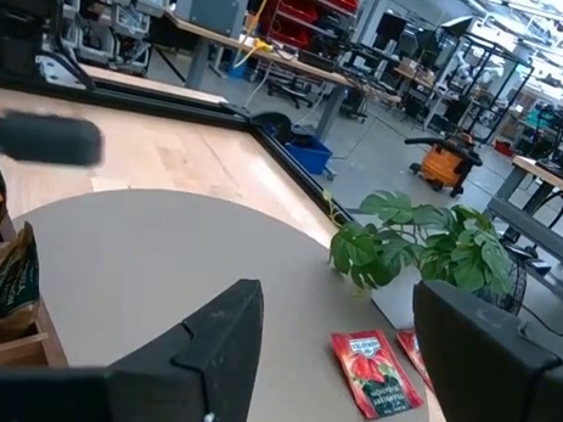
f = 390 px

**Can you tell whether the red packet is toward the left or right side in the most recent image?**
Right

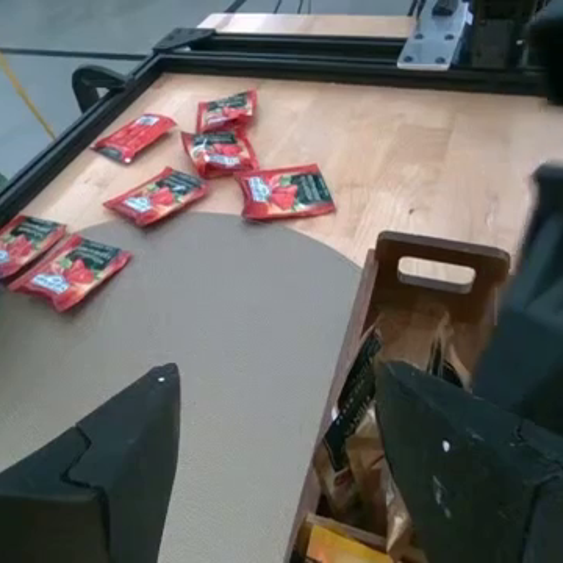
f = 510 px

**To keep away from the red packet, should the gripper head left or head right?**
Right

